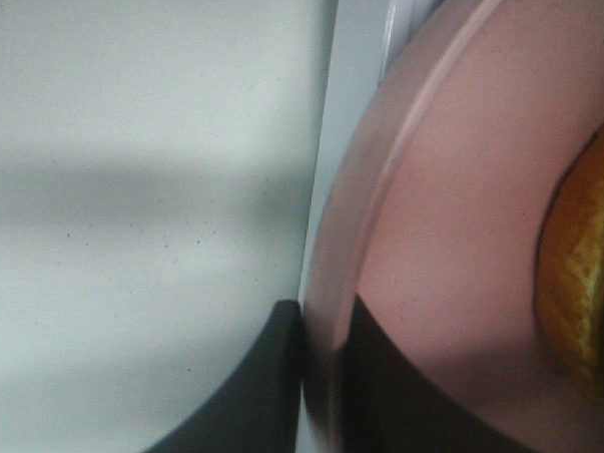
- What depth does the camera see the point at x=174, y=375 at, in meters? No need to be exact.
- 0.17m
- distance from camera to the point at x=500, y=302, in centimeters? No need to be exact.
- 18cm
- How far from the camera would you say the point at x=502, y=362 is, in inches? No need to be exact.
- 7in
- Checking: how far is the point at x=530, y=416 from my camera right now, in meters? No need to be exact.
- 0.19m
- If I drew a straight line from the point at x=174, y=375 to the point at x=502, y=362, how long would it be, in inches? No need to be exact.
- 4in
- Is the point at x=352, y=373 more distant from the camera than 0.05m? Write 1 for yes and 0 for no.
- 1
